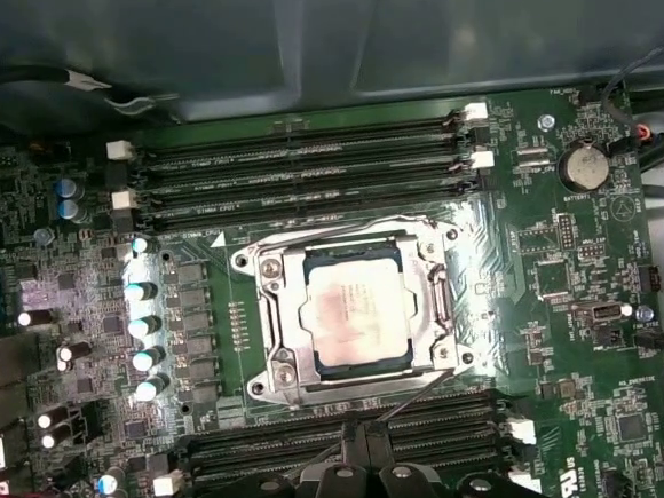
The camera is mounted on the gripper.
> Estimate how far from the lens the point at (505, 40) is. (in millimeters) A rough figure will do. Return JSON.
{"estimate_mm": 165}
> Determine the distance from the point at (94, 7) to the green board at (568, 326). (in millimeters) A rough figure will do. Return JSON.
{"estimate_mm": 218}
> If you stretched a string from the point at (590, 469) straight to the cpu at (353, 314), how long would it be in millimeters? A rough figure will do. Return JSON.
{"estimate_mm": 135}
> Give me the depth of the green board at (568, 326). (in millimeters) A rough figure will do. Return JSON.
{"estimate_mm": 208}
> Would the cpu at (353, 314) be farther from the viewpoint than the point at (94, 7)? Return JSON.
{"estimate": true}
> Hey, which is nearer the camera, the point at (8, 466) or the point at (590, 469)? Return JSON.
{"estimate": "point at (8, 466)"}
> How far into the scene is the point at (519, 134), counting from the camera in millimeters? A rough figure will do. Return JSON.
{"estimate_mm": 212}
